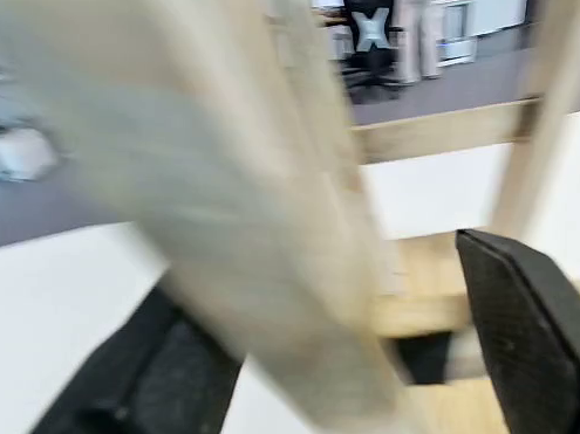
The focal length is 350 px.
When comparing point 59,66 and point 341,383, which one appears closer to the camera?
point 59,66

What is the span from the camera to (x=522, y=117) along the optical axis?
0.589 feet

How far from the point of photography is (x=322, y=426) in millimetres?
87

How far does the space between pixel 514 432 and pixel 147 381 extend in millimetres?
66

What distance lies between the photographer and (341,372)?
7.4 centimetres

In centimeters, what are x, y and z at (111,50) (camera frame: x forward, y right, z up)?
(4.6, -2.1, 2.0)

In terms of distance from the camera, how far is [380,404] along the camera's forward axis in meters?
0.084

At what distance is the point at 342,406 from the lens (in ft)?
0.267

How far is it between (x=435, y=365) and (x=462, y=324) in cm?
1.3

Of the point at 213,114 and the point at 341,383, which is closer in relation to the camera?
the point at 213,114

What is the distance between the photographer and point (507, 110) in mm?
183

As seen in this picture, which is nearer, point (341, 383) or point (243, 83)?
point (243, 83)

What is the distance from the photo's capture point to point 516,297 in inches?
2.37

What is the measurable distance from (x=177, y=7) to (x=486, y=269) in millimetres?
72

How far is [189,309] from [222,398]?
1.9cm

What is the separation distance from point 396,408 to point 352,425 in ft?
0.040

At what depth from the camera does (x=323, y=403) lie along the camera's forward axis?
80mm

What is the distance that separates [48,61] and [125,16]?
0.036 feet

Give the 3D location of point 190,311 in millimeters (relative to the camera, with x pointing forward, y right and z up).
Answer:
(67, -18, -17)

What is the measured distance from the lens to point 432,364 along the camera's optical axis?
3.29 inches

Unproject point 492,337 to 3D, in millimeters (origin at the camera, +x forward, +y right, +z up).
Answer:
(69, 43, -26)
